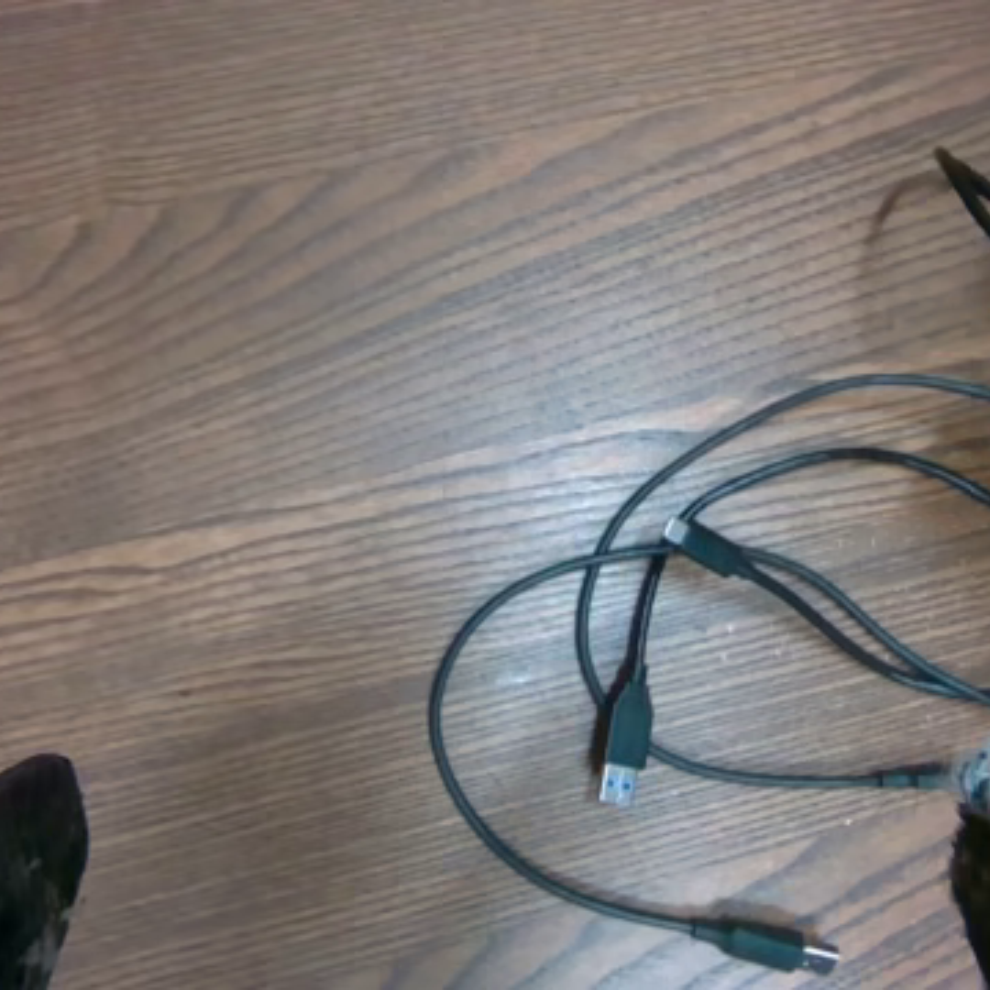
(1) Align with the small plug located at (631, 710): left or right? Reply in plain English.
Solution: With respect to the fingers, the small plug located at (631, 710) is located on the right.
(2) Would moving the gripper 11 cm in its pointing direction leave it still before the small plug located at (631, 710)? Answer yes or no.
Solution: yes
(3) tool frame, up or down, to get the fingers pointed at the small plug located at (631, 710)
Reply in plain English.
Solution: In the gripper's own frame, the vertical direction toward the small plug located at (631, 710) is down.
